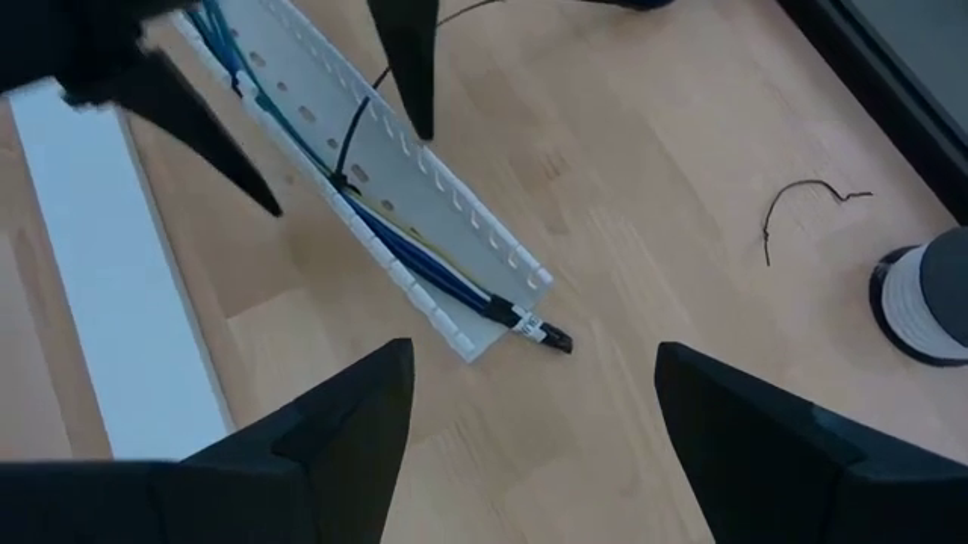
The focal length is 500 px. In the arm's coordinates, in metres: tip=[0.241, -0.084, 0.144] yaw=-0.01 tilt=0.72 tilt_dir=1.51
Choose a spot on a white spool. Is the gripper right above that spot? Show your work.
White spool: pixel (918, 302)
Where the gripper would land: (498, 415)
Error right in the picture ≈ 0.206 m
Error up in the picture ≈ 0.052 m
Picture right, in the arm's axes = (cos(yaw), sin(yaw)) = (cos(-0.01), sin(-0.01)) = (1.000, -0.010)
Picture up, in the arm's axes = (-sin(yaw), cos(yaw)) = (0.010, 1.000)
Move = error right · picture right + error up · picture up = 0.206 · (1.000, -0.010) + 0.052 · (0.010, 1.000) = (0.207, 0.050) m
Goal = tip + move = (0.241, -0.084) + (0.207, 0.050) = (0.448, -0.034) m
Length of the move = √(0.207² + 0.050²) = 0.213 m
Lined up (within 0.02 m)? 0.213 ≥ 0.02, so no
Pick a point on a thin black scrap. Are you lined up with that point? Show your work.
Thin black scrap: pixel (809, 182)
Where the gripper would land: (498, 415)
Error right in the picture ≈ 0.183 m
Error up in the picture ≈ 0.133 m
Picture right, in the arm's axes = (cos(yaw), sin(yaw)) = (cos(-0.01), sin(-0.01)) = (1.000, -0.010)
Picture up, in the arm's axes = (-sin(yaw), cos(yaw)) = (0.010, 1.000)
Move = error right · picture right + error up · picture up = 0.183 · (1.000, -0.010) + 0.133 · (0.010, 1.000) = (0.184, 0.131) m
Goal = tip + move = (0.241, -0.084) + (0.184, 0.131) = (0.425, 0.047) m
Length of the move = √(0.184² + 0.131²) = 0.226 m
Lined up (within 0.02 m)? 0.226 ≥ 0.02, so no
